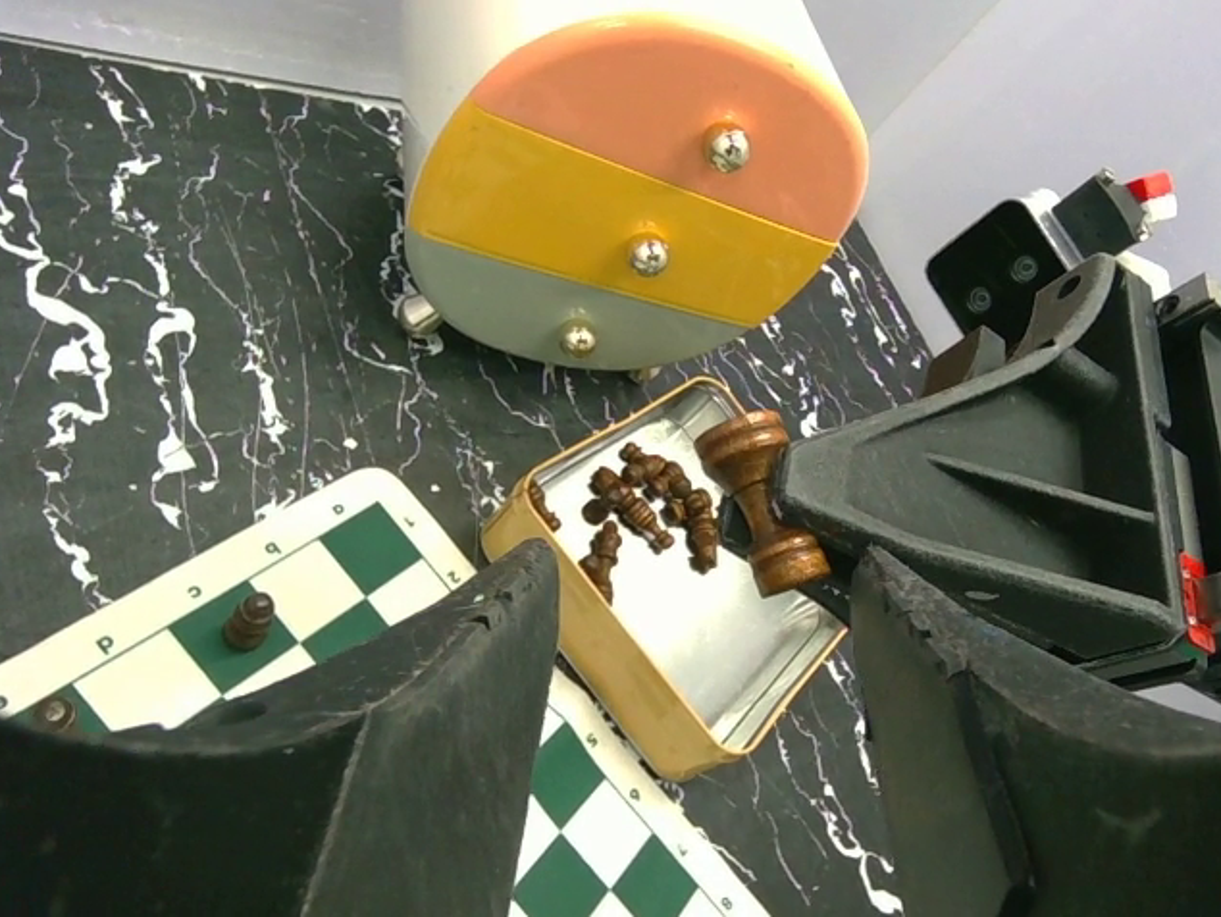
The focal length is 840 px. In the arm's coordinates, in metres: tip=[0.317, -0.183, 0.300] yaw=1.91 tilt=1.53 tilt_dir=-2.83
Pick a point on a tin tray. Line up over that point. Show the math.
Tin tray: pixel (692, 655)
Where the gripper would land: (701, 561)
Offset right in the picture ≈ 0.183 m
Offset up in the picture ≈ 0.129 m (measured parallel to the ground, though from here the point appears below the landing spot)
Picture right, in the arm's axes = (cos(yaw), sin(yaw)) = (cos(1.91), sin(1.91)) = (-0.333, 0.943)
Picture up, in the arm's axes = (-sin(yaw), cos(yaw)) = (-0.943, -0.333)
Move = offset right * picture right + offset up * picture up = 0.183 * (-0.333, 0.943) + 0.129 * (-0.943, -0.333) = (-0.183, 0.130) m
Goal = tip + move = (0.317, -0.183) + (-0.183, 0.130) = (0.134, -0.053) m
Distance to move = sqrt((-0.183)^2 + 0.130^2) = 0.224 m
Lined up to begin with (within 0.02 m)? 0.224 >= 0.02, so no
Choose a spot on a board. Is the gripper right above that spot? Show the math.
Board: pixel (353, 559)
Where the gripper would land: (701, 561)
Offset right in the picture ≈ -0.014 m
Offset up in the picture ≈ 0.130 m
Picture right, in the arm's axes = (cos(yaw), sin(yaw)) = (cos(1.91), sin(1.91)) = (-0.333, 0.943)
Picture up, in the arm's axes = (-sin(yaw), cos(yaw)) = (-0.943, -0.333)
Move = offset right * picture right + offset up * picture up = -0.014 * (-0.333, 0.943) + 0.130 * (-0.943, -0.333) = (-0.118, -0.056) m
Goal = tip + move = (0.317, -0.183) + (-0.118, -0.056) = (0.199, -0.239) m
Distance to move = sqrt((-0.118)^2 + (-0.056)^2) = 0.131 m
Lined up (within 0.02 m)? 0.131 >= 0.02, so no
